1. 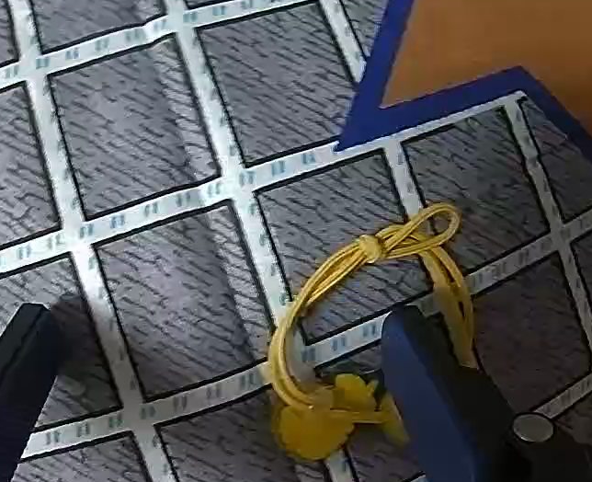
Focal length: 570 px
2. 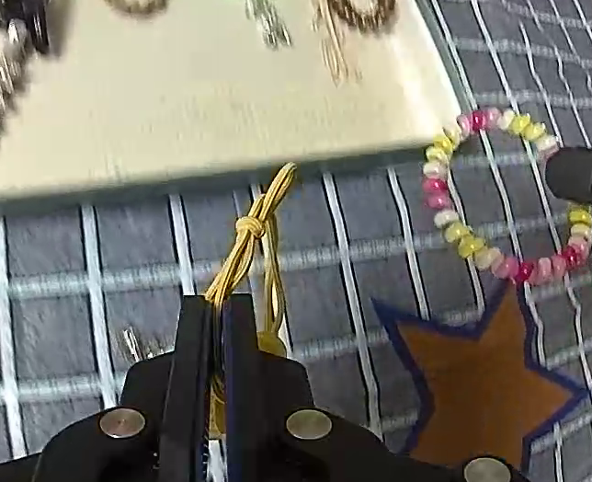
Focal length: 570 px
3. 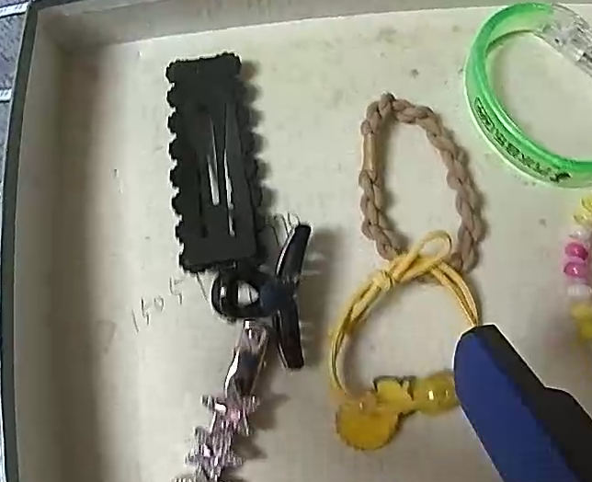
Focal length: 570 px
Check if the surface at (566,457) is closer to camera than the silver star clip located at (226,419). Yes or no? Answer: Yes.
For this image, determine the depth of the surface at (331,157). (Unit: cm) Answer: 19.3 cm.
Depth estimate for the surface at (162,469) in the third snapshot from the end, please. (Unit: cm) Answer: 10.9 cm.
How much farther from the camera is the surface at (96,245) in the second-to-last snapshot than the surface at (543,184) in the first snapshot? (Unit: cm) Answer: 9.5 cm.
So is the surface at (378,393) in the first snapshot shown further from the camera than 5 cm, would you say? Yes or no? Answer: Yes.
